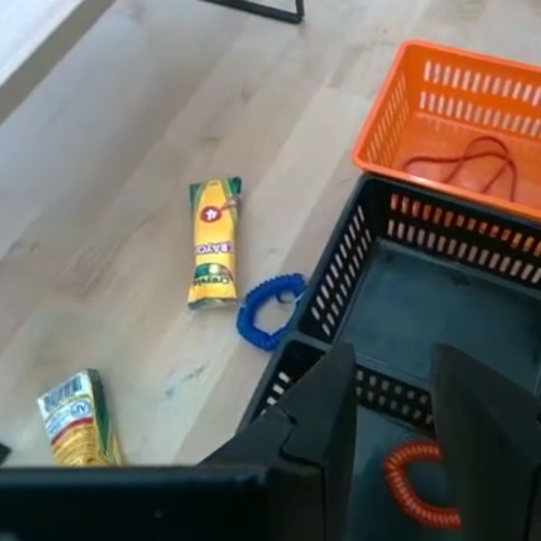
(1) Give the horizontal offset in the image from the fingertips to the blue coil at (268, 308).
Solution: Left by 0.060 meters.
(2) Quick sanity check: is the orange-red coil at (414, 480) closer than 0.5 meters to the end effector tips? (yes/no)
Solution: Yes.
(3) i need the depth for the blue coil at (268, 308)
Solution: About 0.316 meters.
